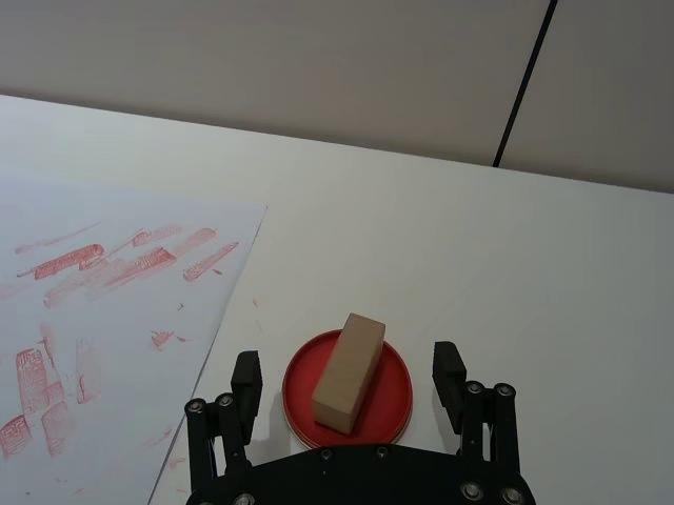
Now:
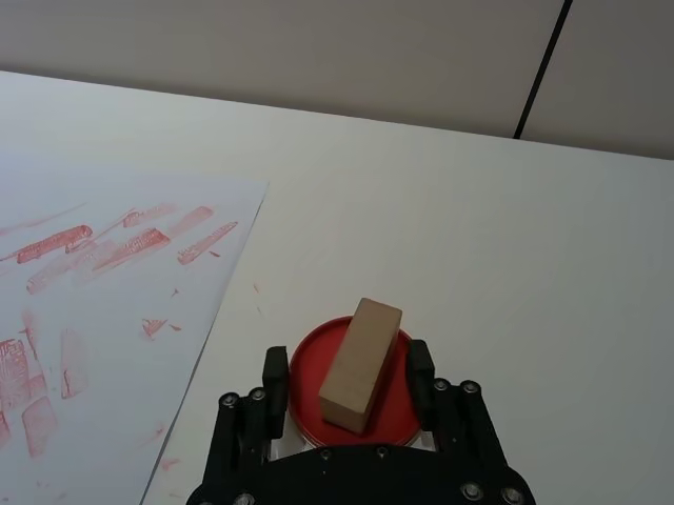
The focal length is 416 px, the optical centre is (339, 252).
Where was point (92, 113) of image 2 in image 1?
[103, 139]
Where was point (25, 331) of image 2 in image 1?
[43, 342]
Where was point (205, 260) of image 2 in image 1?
[209, 277]
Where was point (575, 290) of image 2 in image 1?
[546, 307]
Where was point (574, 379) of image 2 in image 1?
[543, 387]
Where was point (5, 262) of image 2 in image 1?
[24, 278]
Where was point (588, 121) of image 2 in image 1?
[561, 151]
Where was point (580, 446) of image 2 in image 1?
[546, 447]
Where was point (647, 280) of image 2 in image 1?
[610, 297]
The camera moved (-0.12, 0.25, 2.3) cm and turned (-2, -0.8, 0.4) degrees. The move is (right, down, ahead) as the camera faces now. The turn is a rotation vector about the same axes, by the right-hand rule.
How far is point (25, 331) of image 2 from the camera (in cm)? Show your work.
Same point in image 1: (43, 342)
Lens distortion: small
Corrected for the turn = (43, 342) rotated by (2, 0.8, -0.4) degrees = (54, 328)
Disparity in x = 54 − 25 = 29 px
Pixels from centre = 54 − 339 = -285 px
Depth = (focal length × move right − pixels from centre × move ahead) / disparity = (416 × (-0.12) − (-285) × 2.3) / 29 = (-49.92 − (-655.5)) / 29 = 605.58 / 29 = 20.9 cm
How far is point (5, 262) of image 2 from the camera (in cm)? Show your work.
Same point in image 1: (24, 278)
Lens distortion: small
Corrected for the turn = (24, 278) rotated by (2, 0.8, -0.4) degrees = (34, 265)
Disparity in x = 34 − 5 = 29 px
Pixels from centre = 34 − 339 = -305 px
Depth = (focal length × move right − pixels from centre × move ahead) / disparity = (416 × (-0.12) − (-305) × 2.3) / 29 = (-49.92 − (-701.5)) / 29 = 651.58 / 29 = 22.5 cm
